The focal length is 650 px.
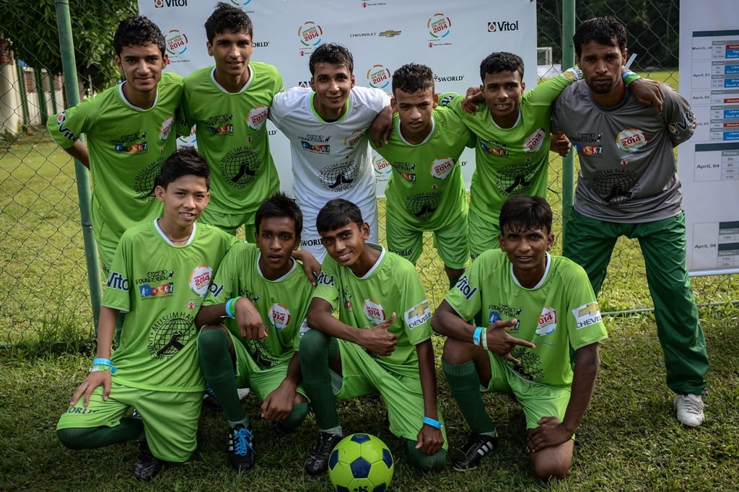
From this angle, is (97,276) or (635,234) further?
(97,276)

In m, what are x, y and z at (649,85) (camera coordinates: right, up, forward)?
(1.34, 0.77, 3.14)

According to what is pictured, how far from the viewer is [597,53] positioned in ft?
10.3

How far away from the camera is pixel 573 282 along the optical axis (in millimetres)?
2949

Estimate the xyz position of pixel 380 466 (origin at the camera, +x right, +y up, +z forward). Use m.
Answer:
(0.05, -0.92, 2.74)

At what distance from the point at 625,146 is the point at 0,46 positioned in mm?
16297

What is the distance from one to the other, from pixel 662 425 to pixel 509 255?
1.24 m

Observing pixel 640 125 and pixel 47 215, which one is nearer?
pixel 640 125

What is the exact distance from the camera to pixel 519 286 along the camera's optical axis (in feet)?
9.92

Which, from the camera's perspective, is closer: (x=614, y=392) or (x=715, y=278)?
(x=614, y=392)

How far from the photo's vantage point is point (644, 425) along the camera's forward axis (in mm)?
3279

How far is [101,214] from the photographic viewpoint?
3.70 meters

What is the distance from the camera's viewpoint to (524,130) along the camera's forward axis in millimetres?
3471

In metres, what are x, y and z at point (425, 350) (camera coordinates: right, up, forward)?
(0.26, -0.49, 3.04)

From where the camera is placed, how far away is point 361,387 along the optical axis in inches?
130

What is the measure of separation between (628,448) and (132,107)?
305 cm

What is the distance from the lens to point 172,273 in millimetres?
3166

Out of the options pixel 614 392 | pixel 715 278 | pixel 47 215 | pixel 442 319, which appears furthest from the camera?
pixel 47 215

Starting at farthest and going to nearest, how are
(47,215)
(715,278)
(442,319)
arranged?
(47,215) > (715,278) > (442,319)

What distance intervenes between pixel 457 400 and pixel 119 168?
220cm

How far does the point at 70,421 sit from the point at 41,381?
1.27 m

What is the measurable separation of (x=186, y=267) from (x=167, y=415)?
2.30ft

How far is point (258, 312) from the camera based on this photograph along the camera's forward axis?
10.4 ft
